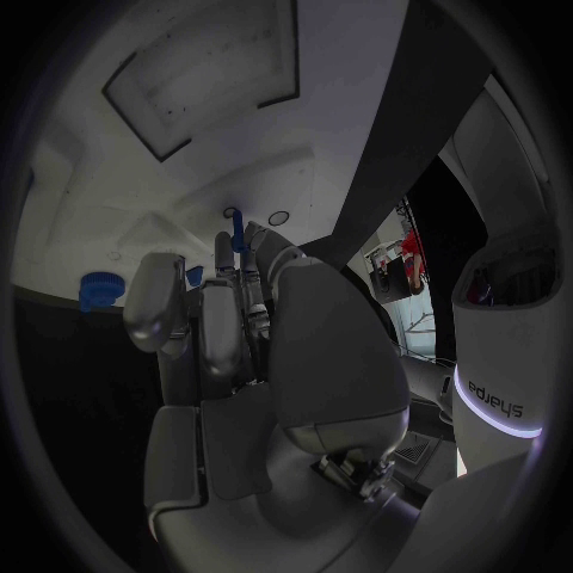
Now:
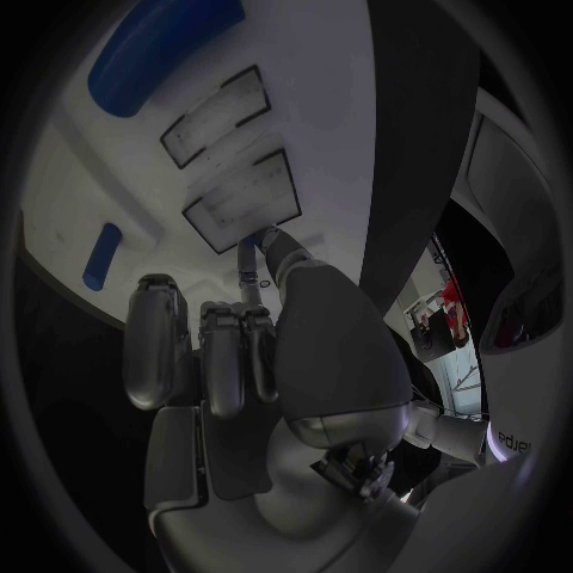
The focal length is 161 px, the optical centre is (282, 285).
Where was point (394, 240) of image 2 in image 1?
[382, 175]
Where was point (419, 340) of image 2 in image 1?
[377, 283]
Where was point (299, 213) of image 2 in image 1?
[292, 97]
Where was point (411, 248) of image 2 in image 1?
[394, 189]
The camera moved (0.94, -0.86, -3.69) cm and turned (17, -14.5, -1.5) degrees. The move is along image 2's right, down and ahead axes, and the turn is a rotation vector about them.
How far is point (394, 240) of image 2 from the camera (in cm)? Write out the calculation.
Same point in image 1: (382, 175)
Lens distortion: too large to triangulate
Depth by eye ≈ 17.2 cm
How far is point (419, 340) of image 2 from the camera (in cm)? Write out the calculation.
Same point in image 1: (377, 283)
Lens distortion: too large to triangulate
Depth by eye ≈ 127.2 cm
